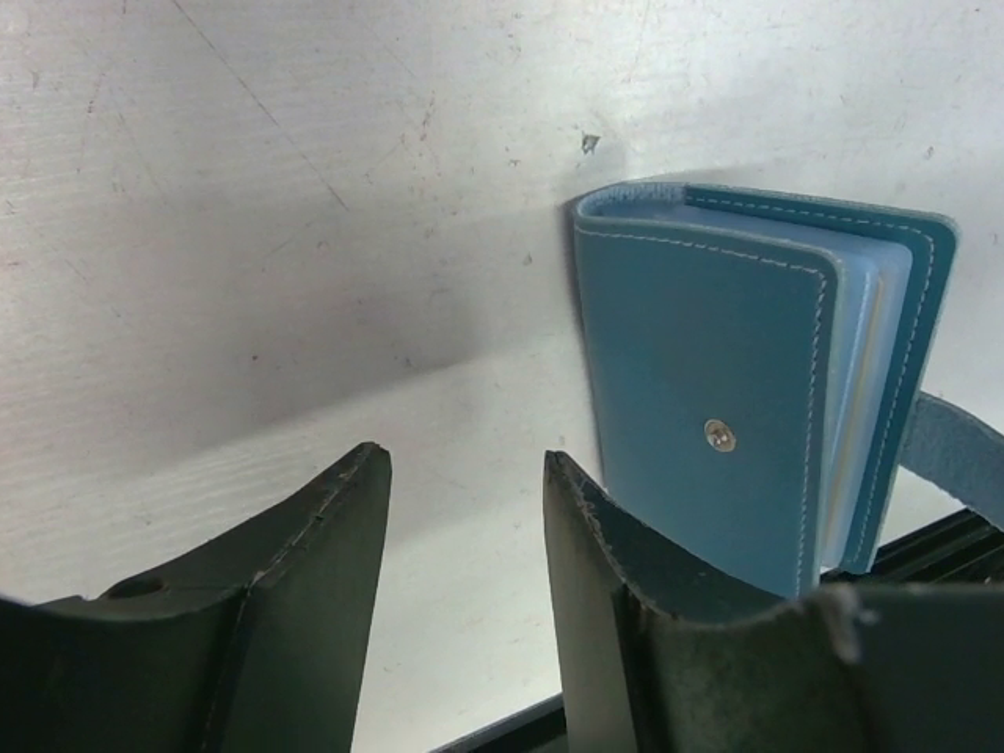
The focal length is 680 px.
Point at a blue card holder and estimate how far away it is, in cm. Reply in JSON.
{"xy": [760, 294], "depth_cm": 13.5}
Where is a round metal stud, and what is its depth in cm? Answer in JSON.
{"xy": [722, 440], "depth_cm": 16.1}
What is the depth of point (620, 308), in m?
0.170
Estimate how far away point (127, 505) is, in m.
0.157
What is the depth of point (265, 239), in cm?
14.1
